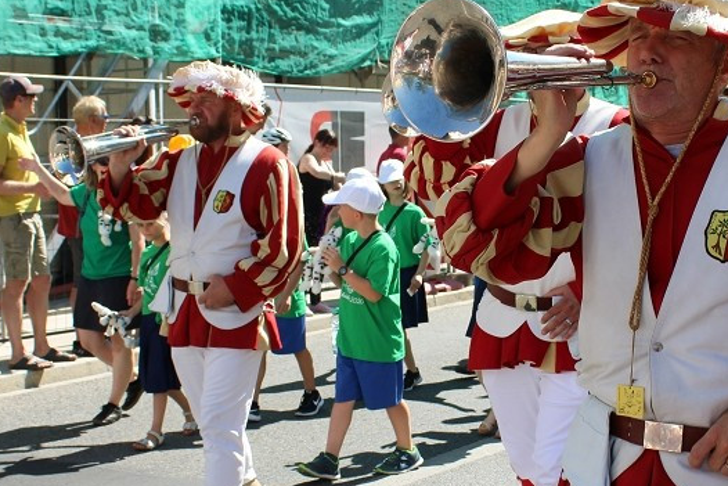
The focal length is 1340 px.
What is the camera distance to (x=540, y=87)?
288cm

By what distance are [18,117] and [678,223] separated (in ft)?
26.1

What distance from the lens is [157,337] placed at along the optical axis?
8.18 metres

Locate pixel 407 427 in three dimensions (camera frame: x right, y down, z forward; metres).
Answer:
(0.25, 1.04, 7.50)

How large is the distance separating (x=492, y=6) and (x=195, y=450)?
13.9m

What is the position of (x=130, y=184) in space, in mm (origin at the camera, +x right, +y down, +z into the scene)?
(-1020, -252, 5948)

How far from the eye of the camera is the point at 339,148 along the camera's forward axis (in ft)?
54.4

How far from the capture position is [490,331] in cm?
480

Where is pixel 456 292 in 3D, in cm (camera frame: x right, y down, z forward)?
(110, 60, 1594)

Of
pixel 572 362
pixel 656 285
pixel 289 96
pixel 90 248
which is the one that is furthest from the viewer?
pixel 289 96

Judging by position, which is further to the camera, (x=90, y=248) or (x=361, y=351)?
(x=90, y=248)

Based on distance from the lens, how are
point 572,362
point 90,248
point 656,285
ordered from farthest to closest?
1. point 90,248
2. point 572,362
3. point 656,285

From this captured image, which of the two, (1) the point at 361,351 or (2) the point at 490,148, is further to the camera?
(1) the point at 361,351

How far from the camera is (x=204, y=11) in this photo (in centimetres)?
1461

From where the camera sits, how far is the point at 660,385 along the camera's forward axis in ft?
9.54

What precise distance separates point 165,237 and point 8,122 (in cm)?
261

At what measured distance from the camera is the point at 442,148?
4.80m

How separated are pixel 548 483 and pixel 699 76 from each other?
2.01 m

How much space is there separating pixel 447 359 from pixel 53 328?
3.60 metres

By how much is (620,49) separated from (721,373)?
0.77m

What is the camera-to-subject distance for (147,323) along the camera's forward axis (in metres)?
8.34

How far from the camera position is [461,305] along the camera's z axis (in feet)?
50.9

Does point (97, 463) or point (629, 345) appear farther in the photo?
point (97, 463)
